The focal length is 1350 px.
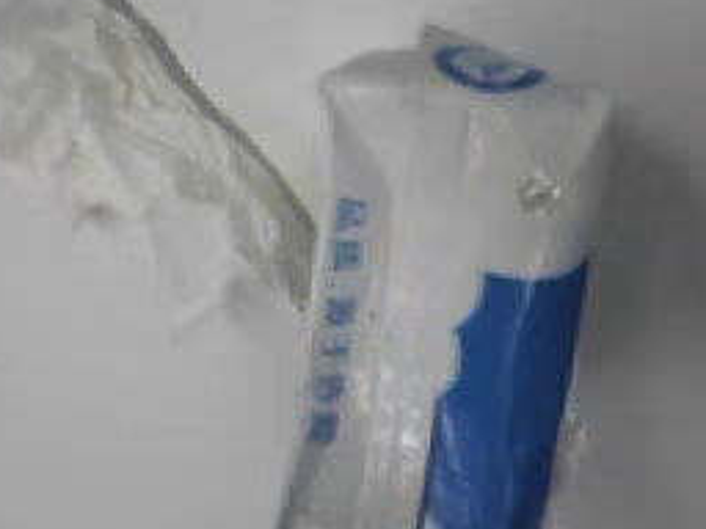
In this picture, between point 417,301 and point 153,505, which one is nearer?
point 417,301

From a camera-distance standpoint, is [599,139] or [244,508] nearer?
[599,139]

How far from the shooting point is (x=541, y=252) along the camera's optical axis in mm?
167

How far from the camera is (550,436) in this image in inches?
6.76

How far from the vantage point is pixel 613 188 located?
0.271m

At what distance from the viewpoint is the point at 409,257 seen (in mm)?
173

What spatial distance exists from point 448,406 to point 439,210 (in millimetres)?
25

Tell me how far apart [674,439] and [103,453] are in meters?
0.120

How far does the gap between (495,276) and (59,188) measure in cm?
12.3

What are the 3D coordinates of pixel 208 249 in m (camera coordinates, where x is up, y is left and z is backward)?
(0.003, 0.027, -0.252)

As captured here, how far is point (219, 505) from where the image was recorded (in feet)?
0.943

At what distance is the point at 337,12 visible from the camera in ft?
0.898

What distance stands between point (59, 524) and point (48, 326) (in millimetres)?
43

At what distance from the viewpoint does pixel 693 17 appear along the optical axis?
0.266 meters

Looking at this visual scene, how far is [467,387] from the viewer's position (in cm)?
17.3

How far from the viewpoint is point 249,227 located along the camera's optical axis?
256mm

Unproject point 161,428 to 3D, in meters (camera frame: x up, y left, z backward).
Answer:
(-0.035, 0.040, -0.287)

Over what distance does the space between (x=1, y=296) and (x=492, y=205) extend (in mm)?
150

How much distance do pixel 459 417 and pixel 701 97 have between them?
121 millimetres

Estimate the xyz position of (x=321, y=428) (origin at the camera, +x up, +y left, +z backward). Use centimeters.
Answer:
(-2.2, 0.4, -18.0)
